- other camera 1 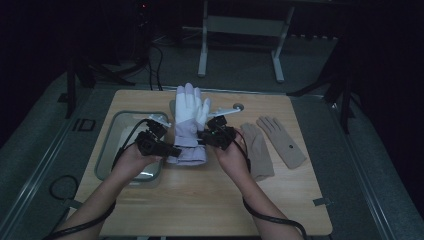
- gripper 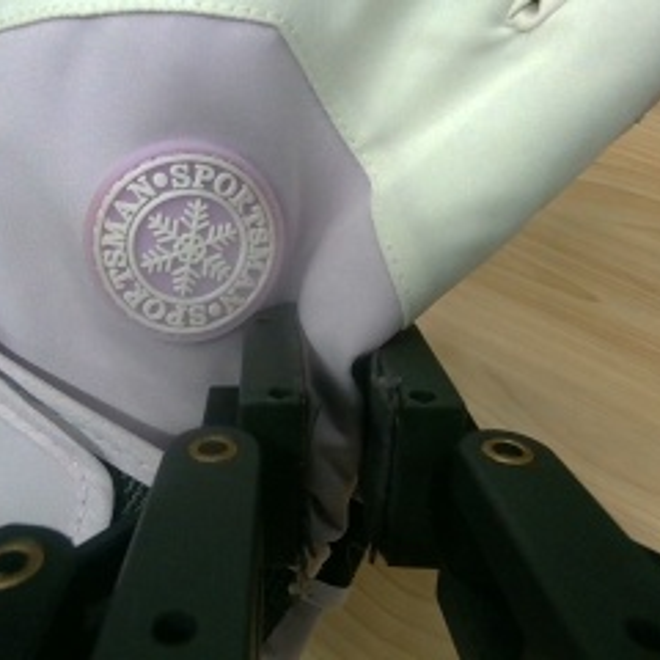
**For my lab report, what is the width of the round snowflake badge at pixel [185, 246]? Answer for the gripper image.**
1.1 inches

